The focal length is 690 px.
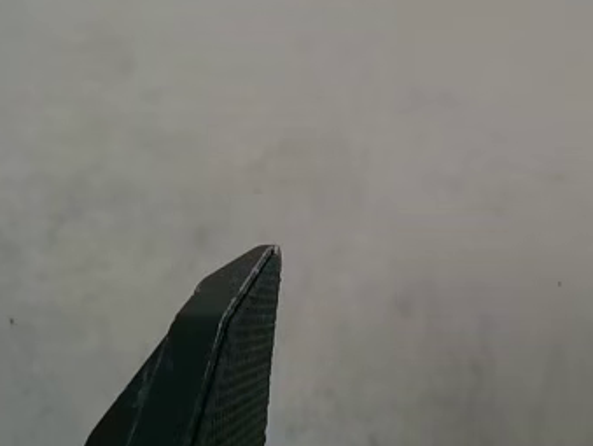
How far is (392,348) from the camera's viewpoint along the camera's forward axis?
0.547 feet

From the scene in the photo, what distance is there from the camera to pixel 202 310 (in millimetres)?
85

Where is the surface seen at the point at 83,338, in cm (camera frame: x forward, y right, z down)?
(17.8, -5.1, 2.8)

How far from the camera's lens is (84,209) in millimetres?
197

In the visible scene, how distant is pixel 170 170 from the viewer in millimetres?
204

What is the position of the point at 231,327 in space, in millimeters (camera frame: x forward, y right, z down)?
(82, -7, 12)

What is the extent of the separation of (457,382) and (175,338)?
9.7cm

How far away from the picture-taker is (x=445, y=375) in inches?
6.35

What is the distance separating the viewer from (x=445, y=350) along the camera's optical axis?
0.165 m

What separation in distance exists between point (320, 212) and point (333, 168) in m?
0.016

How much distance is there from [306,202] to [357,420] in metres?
0.063

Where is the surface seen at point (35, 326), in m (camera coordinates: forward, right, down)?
(0.180, -0.063, 0.025)

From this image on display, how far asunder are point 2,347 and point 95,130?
0.068 m

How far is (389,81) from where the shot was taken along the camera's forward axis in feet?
0.720

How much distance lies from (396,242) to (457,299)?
2.3 centimetres

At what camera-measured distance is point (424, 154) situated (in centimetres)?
20.1

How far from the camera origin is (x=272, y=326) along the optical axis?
3.92 inches
